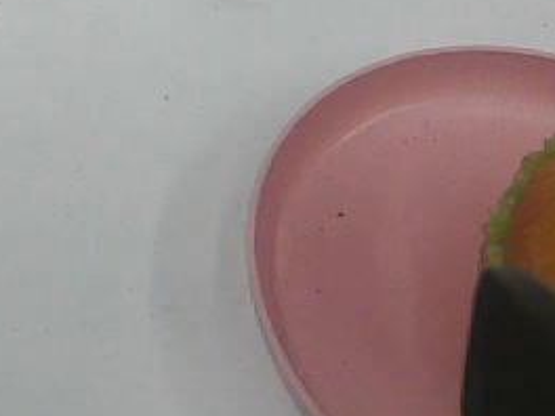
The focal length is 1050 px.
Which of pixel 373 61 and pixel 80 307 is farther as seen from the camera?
pixel 373 61

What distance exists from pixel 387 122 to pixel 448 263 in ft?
0.217

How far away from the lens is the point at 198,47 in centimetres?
46.7

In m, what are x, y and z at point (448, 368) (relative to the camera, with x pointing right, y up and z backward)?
(0.058, -0.054, -0.378)

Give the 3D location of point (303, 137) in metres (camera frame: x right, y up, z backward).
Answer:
(0.010, 0.027, -0.413)

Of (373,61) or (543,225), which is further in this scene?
(373,61)

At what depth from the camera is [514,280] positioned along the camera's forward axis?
121 millimetres

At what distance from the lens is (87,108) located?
443mm

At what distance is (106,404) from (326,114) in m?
0.140

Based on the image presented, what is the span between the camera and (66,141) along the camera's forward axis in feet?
1.411

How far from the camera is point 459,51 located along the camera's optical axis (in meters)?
0.441

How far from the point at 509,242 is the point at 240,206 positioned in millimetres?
119

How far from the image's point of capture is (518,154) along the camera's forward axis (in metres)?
0.432

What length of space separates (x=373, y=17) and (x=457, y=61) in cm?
6.1

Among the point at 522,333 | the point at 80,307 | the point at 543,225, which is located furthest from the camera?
the point at 80,307

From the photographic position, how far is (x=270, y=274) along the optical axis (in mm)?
384

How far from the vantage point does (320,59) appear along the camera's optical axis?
46.8 centimetres

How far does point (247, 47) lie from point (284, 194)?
93 mm

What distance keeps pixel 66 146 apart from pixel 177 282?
0.080m

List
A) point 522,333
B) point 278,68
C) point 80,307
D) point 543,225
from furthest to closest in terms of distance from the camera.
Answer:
1. point 278,68
2. point 80,307
3. point 543,225
4. point 522,333

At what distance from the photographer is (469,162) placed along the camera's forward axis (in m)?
0.429

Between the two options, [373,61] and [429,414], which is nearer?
[429,414]

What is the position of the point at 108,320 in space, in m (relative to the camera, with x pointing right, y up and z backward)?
(-0.061, -0.040, -0.384)
